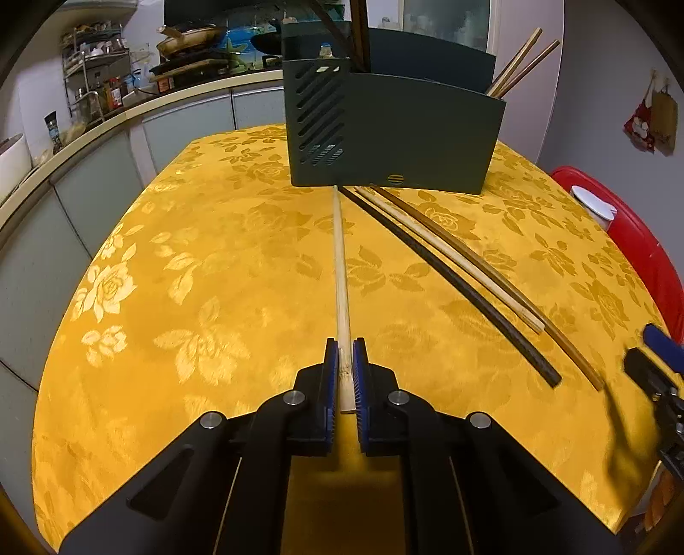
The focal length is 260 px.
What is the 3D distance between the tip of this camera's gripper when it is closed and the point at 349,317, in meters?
0.023

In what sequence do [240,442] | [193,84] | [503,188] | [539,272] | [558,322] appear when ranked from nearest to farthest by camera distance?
[240,442], [558,322], [539,272], [503,188], [193,84]

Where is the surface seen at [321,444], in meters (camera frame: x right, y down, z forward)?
(-0.005, 0.042, 0.060)

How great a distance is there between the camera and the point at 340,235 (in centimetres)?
19.3

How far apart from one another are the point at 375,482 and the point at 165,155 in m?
1.109

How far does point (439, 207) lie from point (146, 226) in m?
0.290

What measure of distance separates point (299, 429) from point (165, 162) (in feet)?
3.588

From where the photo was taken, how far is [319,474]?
91mm

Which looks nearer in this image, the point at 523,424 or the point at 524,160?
the point at 523,424

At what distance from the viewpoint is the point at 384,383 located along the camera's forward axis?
8.7 cm

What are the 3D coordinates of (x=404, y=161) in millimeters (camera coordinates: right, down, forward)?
(61, -117, 228)

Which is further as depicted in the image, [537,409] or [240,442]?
[537,409]

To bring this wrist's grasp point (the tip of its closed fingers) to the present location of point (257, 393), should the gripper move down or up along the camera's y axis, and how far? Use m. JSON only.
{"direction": "down", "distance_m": 0.019}

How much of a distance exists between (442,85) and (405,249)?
15.2 cm

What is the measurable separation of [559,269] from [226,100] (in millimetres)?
972

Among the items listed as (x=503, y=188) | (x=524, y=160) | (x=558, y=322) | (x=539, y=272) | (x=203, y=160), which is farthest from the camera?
(x=524, y=160)

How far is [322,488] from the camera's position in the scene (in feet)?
0.283

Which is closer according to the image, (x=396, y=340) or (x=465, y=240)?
(x=396, y=340)

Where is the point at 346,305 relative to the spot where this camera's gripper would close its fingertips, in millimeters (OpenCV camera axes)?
(3, -22, 21)

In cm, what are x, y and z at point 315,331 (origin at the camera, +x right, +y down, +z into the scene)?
(-1.4, 2.6, 14.0)

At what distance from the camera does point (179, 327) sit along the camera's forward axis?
137 millimetres

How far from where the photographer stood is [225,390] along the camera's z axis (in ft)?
0.375

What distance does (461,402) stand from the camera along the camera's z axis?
4.39 inches

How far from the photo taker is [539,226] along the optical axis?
22.3cm

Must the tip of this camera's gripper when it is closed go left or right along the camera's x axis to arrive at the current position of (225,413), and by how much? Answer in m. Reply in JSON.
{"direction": "left", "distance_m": 0.055}

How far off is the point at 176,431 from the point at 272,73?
0.940 meters

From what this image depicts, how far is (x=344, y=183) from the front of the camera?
24.8 cm
